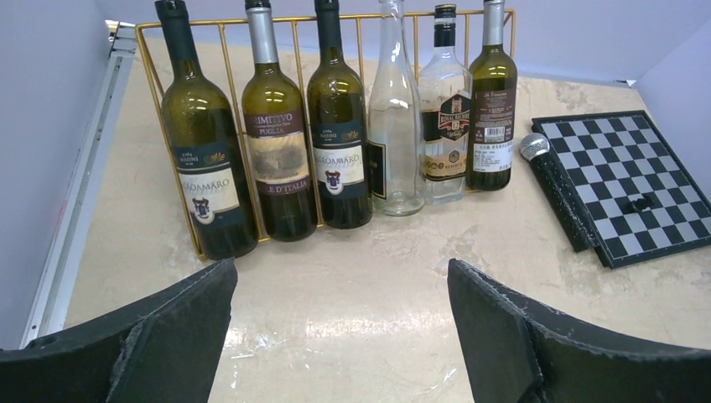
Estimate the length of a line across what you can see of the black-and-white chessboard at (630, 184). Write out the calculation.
Actual span ≈ 31.1 cm
Endpoints: (594, 114), (667, 254)
Span in pixels = √((667 - 594)² + (254 - 114)²) = 158 px
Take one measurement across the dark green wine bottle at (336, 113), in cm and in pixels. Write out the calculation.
Actual span ≈ 6.8 cm
Endpoints: (311, 116), (364, 111)
Span in pixels = √((364 - 311)² + (116 - 111)²) = 53 px
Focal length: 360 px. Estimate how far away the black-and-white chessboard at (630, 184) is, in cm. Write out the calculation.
Depth = focal length × actual span / span in pixels = 360 × 31.1 / 158 = 70.9 cm
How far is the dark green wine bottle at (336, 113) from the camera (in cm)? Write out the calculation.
Depth = focal length × actual span / span in pixels = 360 × 6.8 / 53 = 46.2 cm
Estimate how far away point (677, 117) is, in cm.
81.1
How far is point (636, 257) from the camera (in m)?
0.620
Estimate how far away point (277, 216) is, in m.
0.464
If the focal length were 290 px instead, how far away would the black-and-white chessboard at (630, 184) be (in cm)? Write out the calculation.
Depth = focal length × actual span / span in pixels = 290 × 31.1 / 158 = 57.1 cm
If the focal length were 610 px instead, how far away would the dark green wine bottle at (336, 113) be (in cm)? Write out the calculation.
Depth = focal length × actual span / span in pixels = 610 × 6.8 / 53 = 78.3 cm
